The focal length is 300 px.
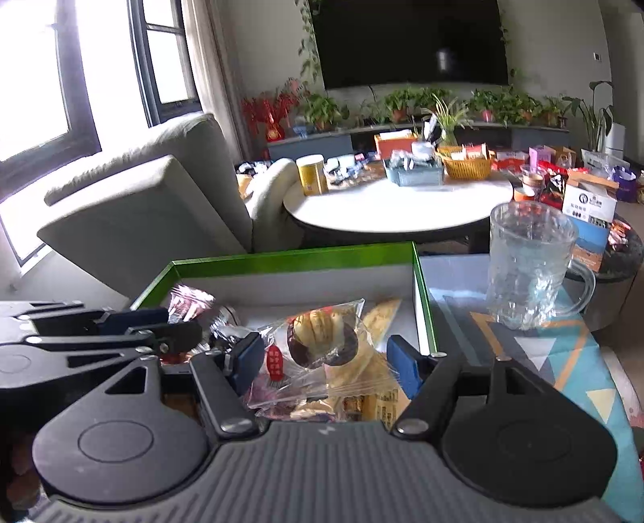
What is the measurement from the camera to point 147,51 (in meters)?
1.29

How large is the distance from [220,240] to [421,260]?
0.46 metres

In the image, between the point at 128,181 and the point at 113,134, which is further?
the point at 113,134

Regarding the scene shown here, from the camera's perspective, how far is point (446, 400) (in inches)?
2.57

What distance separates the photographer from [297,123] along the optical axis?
224.8cm

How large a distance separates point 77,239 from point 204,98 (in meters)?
1.81

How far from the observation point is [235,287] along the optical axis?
0.33 metres

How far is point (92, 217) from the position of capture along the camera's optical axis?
20.21 inches

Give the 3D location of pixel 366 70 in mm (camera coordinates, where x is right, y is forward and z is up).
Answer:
(339, 2005, 1584)

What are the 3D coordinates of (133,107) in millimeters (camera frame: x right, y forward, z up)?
(-1168, 1358, 980)

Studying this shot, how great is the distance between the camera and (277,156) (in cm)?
230.7

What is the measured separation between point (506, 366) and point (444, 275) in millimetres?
271

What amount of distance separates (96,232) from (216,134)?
1.225ft

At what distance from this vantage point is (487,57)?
5.734ft

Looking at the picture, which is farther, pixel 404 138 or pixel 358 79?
pixel 358 79

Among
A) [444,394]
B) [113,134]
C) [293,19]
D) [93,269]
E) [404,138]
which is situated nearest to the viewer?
[444,394]

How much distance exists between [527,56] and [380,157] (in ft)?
7.23

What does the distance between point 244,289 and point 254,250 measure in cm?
52.2

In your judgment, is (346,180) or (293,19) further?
(293,19)

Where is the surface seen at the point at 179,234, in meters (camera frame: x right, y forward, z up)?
(-0.307, 0.580, 0.071)

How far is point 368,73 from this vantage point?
6.614 feet

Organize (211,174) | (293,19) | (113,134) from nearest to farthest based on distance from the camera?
(211,174) < (113,134) < (293,19)

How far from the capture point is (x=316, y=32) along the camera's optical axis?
185.1cm
